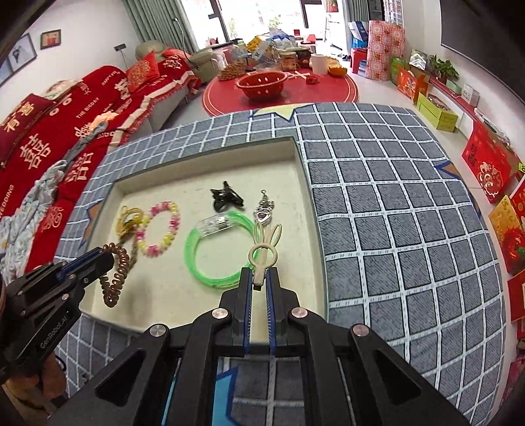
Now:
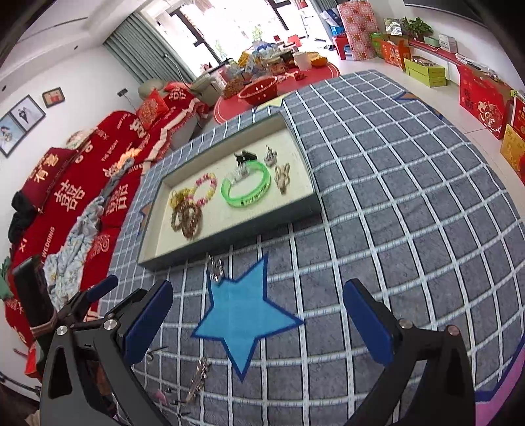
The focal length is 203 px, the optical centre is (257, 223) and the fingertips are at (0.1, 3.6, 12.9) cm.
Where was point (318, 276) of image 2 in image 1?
[296, 413]
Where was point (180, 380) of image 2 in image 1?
out of view
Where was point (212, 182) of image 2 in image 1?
[172, 220]
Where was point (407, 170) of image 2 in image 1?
[434, 293]
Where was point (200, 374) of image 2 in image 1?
out of view
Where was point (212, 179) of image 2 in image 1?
[173, 215]
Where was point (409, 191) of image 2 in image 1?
[427, 325]
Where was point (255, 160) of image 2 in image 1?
[240, 209]
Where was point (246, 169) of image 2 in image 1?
[226, 222]
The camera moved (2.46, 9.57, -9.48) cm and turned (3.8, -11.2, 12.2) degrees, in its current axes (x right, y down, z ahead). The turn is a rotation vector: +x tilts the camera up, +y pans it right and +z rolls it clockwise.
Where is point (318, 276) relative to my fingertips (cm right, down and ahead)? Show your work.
Same point in image 1: (296, 413)
Lens distortion: too large to triangulate
Depth by eye ≈ 18.0 cm
Right of the camera ≈ 5.8 cm
Down from the camera ≈ 4.9 cm
From the fingertips = (right, down, depth) - fingertips = (5.8, 4.9, 18.0) - (0.1, 3.6, 12.9) = (5.7, 1.3, 5.1) cm
Is that point where the fingertips would close? no
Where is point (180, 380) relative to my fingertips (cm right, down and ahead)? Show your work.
Same point in image 1: out of view, so can't triangulate
Depth by eye ≈ 17.9 cm
Right of the camera ≈ -9.4 cm
Down from the camera ≈ 19.2 cm
From the fingertips = (right, down, depth) - fingertips = (-9.4, 19.2, 17.9) - (0.1, 3.6, 12.9) = (-9.5, 15.6, 5.0) cm
Is that point where the fingertips would close? no
